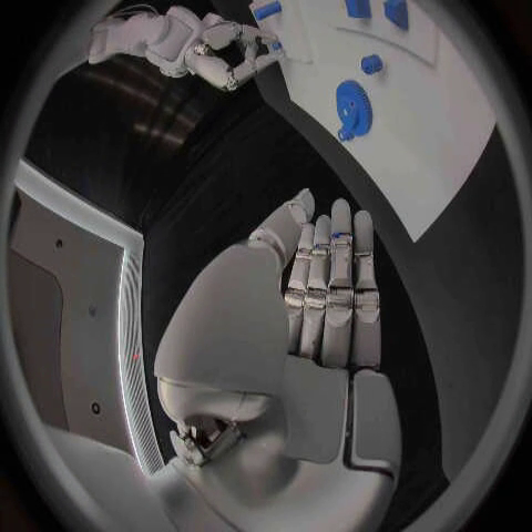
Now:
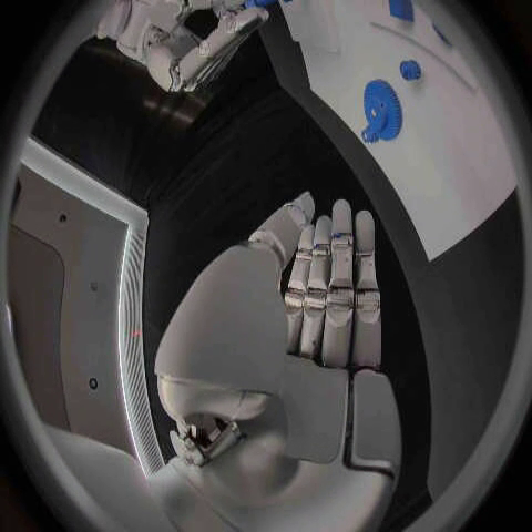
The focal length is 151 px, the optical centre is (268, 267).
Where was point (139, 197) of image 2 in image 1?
[133, 220]
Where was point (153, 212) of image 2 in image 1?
[148, 234]
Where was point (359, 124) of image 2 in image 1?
[335, 126]
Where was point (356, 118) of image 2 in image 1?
[331, 120]
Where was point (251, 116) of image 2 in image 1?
[238, 133]
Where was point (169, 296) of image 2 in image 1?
[167, 316]
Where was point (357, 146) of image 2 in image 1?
[336, 148]
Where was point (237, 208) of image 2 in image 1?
[230, 224]
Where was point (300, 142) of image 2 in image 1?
[287, 153]
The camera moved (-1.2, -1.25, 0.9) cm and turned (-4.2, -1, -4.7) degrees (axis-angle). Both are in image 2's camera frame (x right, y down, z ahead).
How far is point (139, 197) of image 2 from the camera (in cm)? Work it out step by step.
In image 1: (133, 220)
Lens distortion: too large to triangulate
Depth by eye ≈ 128.1 cm
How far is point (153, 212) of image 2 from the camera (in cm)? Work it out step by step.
In image 1: (148, 234)
Lens distortion: too large to triangulate
Depth by eye ≈ 138.7 cm
